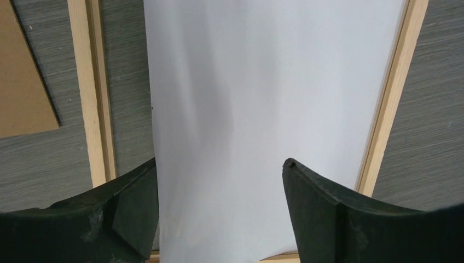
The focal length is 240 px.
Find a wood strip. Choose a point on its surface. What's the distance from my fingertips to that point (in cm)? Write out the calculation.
Where the fingertips would meet: at (224, 163), depth ~ 14.9 cm
Wood strip: at (396, 79), depth ~ 25.9 cm
Forward = object depth - fingertip depth = 25.9 - 14.9 = 11.0 cm
Right of the fingertips ~ 18.8 cm
Down from the fingertips ~ -7.8 cm
Total distance = sqrt(forward**2 + right**2 + down**2) = sqrt(11.0**2 + 18.8**2 + (-7.8)**2) = 23.1 cm
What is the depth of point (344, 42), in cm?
25.0
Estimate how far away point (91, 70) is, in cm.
21.6
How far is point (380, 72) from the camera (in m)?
0.26
